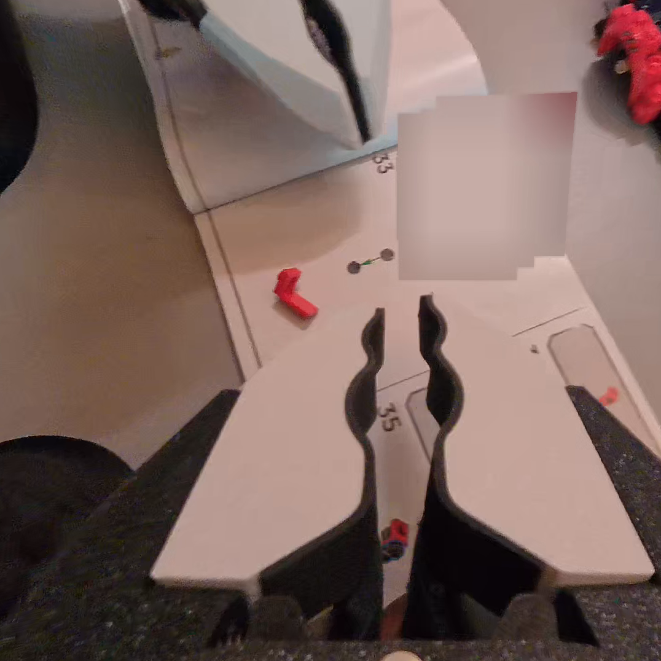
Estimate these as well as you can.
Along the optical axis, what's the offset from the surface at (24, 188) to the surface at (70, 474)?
-57 mm.
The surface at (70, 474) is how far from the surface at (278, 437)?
115 mm.
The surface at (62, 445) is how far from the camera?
181 mm.
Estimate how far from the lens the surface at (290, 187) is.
207 mm.
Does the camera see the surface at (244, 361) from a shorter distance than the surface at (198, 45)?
Yes.
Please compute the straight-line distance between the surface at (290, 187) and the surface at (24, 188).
110 mm.
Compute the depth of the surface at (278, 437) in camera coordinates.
86 mm.
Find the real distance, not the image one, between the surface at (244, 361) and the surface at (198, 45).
148 mm.
